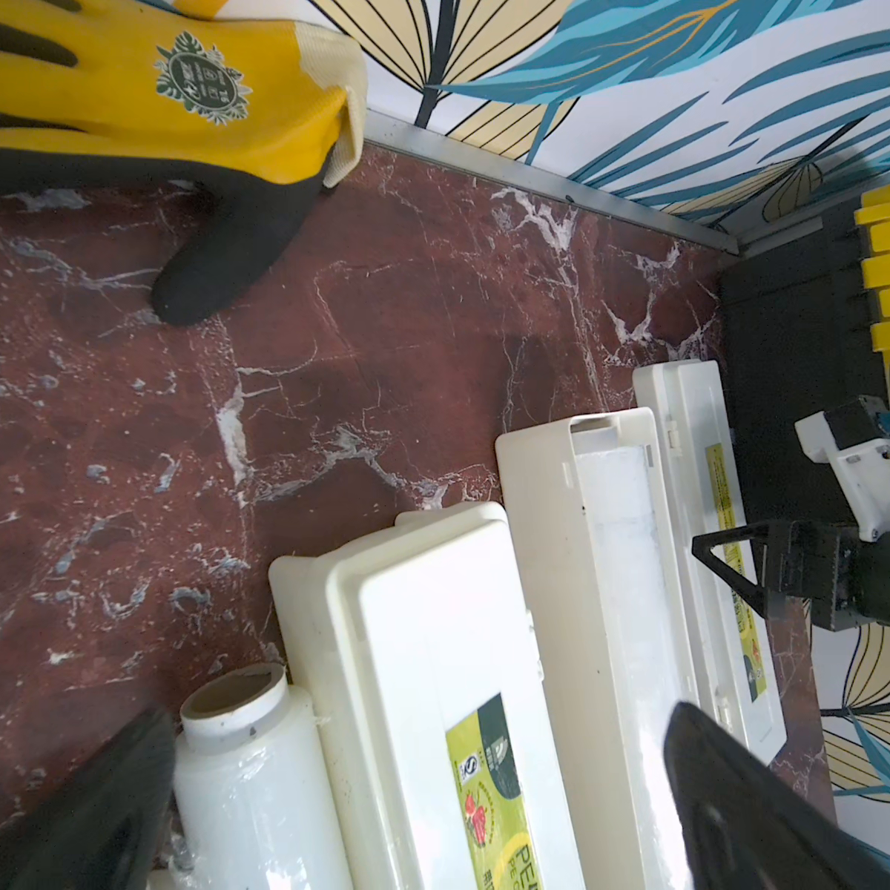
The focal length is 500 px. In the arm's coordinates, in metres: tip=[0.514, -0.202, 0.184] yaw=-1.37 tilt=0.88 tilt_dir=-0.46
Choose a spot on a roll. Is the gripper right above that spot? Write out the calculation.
Roll: at (248, 780)
Where the gripper would land: (202, 624)
Gap right in the image ≈ 0.006 m
Gap up in the image ≈ -0.044 m
Image right, in the arm's axes = (cos(yaw), sin(yaw)) = (cos(-1.37), sin(-1.37)) = (0.199, -0.980)
Image up, in the arm's axes = (-sin(yaw), cos(yaw)) = (0.980, 0.199)
Move = gap right × image right + gap up × image up = 0.006 × (0.199, -0.980) + (-0.044) × (0.980, 0.199) = (-0.042, -0.015) m
Target = tip + move = (0.514, -0.202) + (-0.042, -0.015) = (0.472, -0.217) m
Distance to move = √((-0.042)² + (-0.015)²) = 0.045 m
Lined up (within 0.02 m)? 0.045 ≥ 0.02, so no
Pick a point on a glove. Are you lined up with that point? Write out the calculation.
Glove: at (90, 90)
Where the gripper would land: (202, 624)
Gap right in the image ≈ -0.063 m
Gap up in the image ≈ 0.198 m
Image right, in the arm's axes = (cos(yaw), sin(yaw)) = (cos(-1.37), sin(-1.37)) = (0.199, -0.980)
Image up, in the arm's axes = (-sin(yaw), cos(yaw)) = (0.980, 0.199)
Move = gap right × image right + gap up × image up = -0.063 × (0.199, -0.980) + 0.198 × (0.980, 0.199) = (0.182, 0.101) m
Target = tip + move = (0.514, -0.202) + (0.182, 0.101) = (0.696, -0.101) m
Distance to move = √(0.182² + 0.101²) = 0.208 m
Lined up (within 0.02 m)? 0.208 ≥ 0.02, so no
